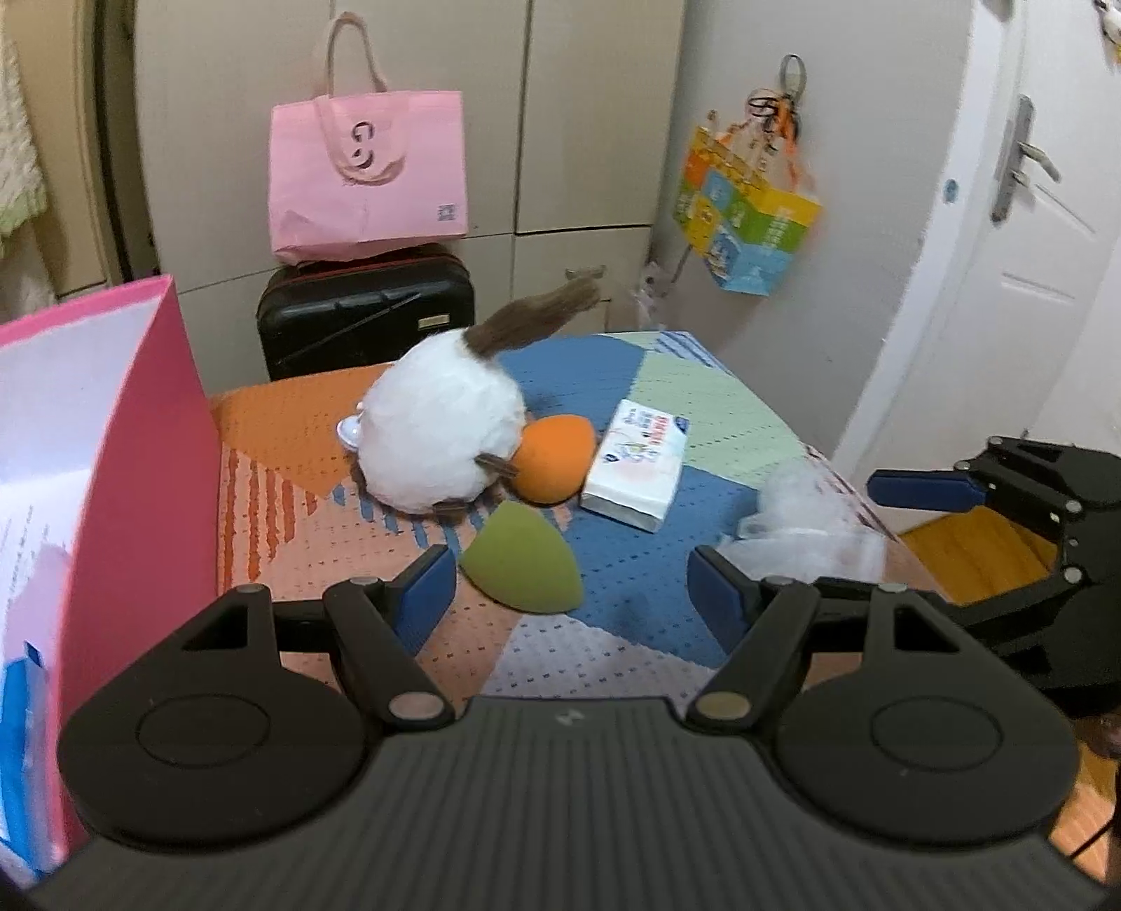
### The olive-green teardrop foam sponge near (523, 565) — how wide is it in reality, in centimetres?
roughly 5.2 centimeters

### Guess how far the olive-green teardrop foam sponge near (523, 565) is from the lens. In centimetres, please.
roughly 20.0 centimeters

